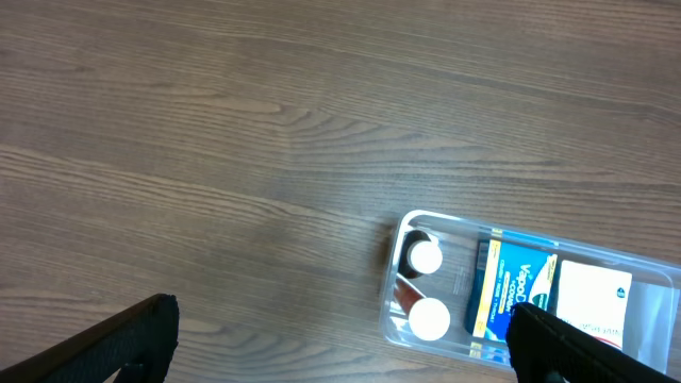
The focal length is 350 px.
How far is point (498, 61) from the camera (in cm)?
46.5
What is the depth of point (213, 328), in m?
0.412
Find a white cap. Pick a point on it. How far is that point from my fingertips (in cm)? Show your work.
Where the fingertips would meet: at (338, 314), depth ≈ 9.5 cm
White cap: at (429, 313), depth ≈ 28.7 cm
Forward = object depth − fingertip depth = 28.7 − 9.5 = 19.2 cm
Right of the fingertips ≈ 7.3 cm
Down from the fingertips ≈ 6.7 cm
Total distance = √(forward² + right² + down²) = √(19.2² + 7.3² + 6.7²) = 21.6 cm
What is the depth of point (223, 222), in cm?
42.7
